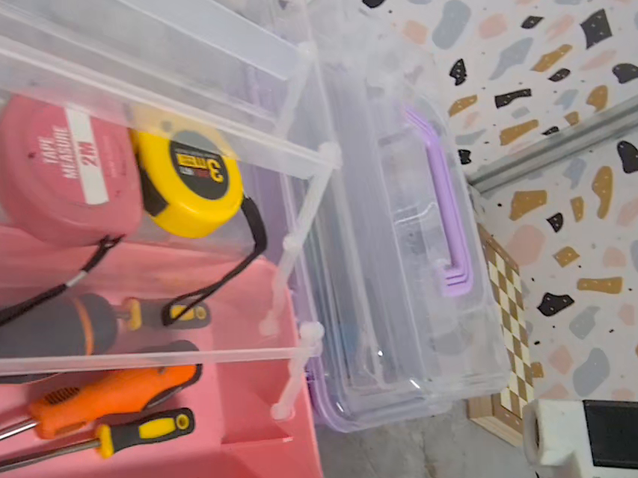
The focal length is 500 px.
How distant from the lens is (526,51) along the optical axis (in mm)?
673

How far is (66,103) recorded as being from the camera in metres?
0.191

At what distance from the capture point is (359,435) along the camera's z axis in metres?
0.431

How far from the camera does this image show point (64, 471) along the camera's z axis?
0.225 meters

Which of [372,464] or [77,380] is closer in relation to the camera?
[77,380]

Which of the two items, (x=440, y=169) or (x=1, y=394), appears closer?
(x=1, y=394)

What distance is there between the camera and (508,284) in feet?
2.425

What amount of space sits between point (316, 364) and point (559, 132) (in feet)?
2.179

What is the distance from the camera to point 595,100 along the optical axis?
2.581 feet

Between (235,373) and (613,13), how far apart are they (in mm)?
572

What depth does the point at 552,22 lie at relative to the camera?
0.640 metres

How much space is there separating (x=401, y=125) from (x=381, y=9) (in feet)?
0.729

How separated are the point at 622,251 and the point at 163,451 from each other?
0.713 metres

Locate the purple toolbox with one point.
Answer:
(399, 231)

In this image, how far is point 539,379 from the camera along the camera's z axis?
31.23 inches

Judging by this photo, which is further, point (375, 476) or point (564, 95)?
point (564, 95)

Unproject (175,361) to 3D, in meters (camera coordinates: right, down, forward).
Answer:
(-0.079, 0.063, 0.260)

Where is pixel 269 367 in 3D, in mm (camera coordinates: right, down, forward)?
(-32, 75, 301)
